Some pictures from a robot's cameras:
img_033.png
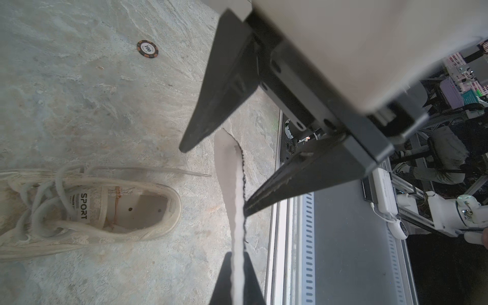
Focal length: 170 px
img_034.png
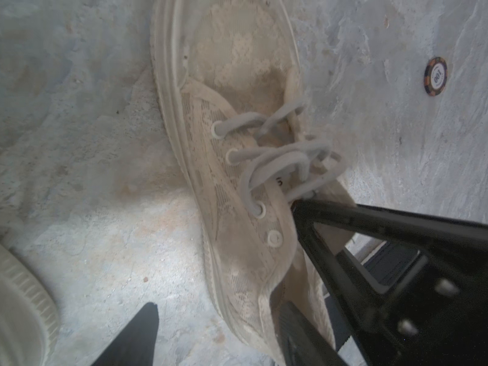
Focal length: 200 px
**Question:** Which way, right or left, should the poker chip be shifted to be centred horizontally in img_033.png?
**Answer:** right

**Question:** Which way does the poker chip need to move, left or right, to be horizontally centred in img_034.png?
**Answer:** left

